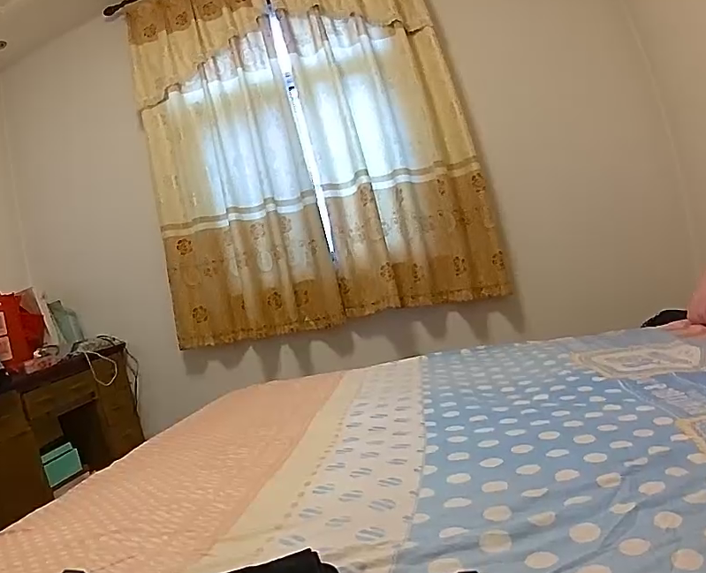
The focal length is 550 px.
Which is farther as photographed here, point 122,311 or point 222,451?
point 122,311

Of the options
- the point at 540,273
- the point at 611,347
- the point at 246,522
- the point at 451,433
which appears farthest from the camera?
the point at 540,273

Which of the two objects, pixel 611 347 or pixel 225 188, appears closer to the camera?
pixel 611 347

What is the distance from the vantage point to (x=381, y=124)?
2364mm

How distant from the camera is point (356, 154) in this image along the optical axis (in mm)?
2375

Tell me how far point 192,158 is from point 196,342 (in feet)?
2.905

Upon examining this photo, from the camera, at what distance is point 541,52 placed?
2.297 meters

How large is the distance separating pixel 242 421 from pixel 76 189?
2.033 m

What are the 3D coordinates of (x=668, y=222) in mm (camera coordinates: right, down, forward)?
(1461, -386, 2217)

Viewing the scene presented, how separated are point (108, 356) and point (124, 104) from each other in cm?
131.8

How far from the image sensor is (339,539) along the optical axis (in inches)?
20.15

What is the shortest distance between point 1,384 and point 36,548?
4.584 ft

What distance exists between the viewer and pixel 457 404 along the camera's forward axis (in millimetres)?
988

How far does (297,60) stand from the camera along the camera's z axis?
2410 mm

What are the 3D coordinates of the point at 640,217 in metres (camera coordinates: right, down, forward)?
(1.309, -0.389, 2.235)

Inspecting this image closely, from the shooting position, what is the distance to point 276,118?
2.422 m

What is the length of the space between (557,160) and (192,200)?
1.668 meters

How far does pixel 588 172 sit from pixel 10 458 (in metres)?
2.646

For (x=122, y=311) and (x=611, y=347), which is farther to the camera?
(x=122, y=311)

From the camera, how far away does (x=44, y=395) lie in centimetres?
189.6

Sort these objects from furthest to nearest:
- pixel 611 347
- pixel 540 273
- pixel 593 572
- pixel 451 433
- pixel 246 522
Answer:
pixel 540 273
pixel 611 347
pixel 451 433
pixel 246 522
pixel 593 572

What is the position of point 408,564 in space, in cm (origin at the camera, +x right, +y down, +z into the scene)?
(5.7, 24.5, 44.0)

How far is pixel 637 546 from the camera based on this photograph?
1.278 ft
